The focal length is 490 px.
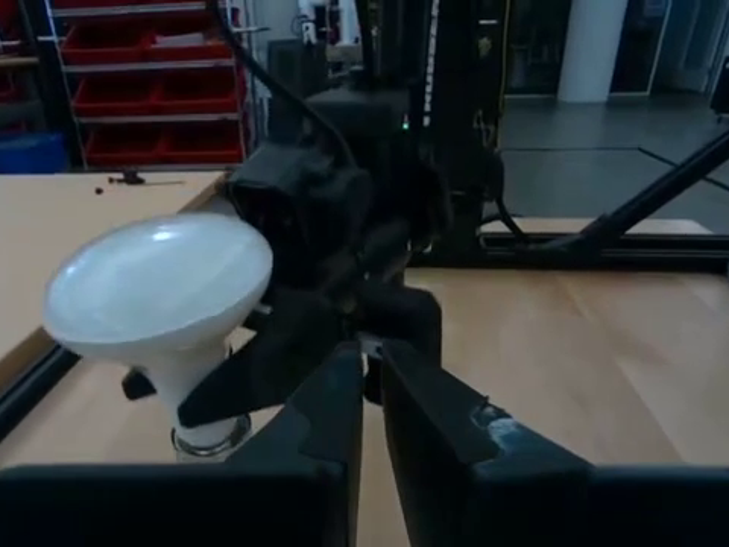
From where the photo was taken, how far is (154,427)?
13.86 inches

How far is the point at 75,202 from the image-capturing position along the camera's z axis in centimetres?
85.0

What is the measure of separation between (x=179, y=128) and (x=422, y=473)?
12.007ft

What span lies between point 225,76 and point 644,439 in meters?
3.343

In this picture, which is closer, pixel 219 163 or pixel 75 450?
pixel 75 450

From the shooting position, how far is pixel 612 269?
1.988ft

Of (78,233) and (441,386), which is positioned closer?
(441,386)

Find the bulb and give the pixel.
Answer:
(160, 289)

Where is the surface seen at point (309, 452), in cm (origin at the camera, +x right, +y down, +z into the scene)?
(-0.7, 2.2, 5.9)

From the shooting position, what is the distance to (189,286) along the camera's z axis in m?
0.198

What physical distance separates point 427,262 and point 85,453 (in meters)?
0.414

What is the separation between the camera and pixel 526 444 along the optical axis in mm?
65

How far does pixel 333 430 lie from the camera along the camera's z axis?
2.58 inches

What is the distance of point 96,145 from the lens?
3363 millimetres

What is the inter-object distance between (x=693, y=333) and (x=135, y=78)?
11.708 ft

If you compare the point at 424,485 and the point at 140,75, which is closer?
the point at 424,485

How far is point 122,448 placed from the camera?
13.08 inches

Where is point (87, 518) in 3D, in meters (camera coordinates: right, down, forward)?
(-0.020, 0.018, 0.034)
